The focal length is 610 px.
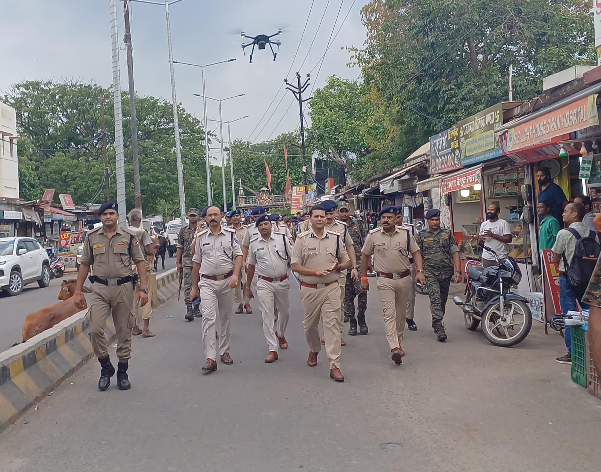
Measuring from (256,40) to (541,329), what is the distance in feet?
66.1

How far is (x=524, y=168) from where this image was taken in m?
9.96

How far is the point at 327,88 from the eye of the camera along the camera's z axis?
161 feet

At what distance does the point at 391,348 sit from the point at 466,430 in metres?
2.14

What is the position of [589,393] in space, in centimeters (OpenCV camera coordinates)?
(263, 143, 554)

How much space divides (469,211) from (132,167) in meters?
30.8

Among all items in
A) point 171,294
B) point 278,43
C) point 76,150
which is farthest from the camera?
point 76,150

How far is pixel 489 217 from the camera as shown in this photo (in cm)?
1007

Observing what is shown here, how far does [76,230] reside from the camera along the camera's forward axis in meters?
36.2

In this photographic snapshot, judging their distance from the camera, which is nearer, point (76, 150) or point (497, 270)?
point (497, 270)

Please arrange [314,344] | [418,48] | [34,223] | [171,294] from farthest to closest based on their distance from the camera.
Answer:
[34,223], [418,48], [171,294], [314,344]

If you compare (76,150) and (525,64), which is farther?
(76,150)

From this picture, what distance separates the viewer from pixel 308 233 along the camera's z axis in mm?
6812

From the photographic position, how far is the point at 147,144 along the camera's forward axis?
42.1m

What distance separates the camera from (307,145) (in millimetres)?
47719

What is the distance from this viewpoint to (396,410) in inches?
208

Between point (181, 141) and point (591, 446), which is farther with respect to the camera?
point (181, 141)

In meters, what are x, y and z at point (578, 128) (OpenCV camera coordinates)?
(3.02, -1.17, 6.60)

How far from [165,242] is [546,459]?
20.3 m

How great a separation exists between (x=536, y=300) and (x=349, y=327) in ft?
9.23

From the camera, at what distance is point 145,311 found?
30.4 feet

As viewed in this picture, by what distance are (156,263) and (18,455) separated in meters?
18.2

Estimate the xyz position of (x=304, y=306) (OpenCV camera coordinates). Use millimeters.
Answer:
(40, 792, 6844)
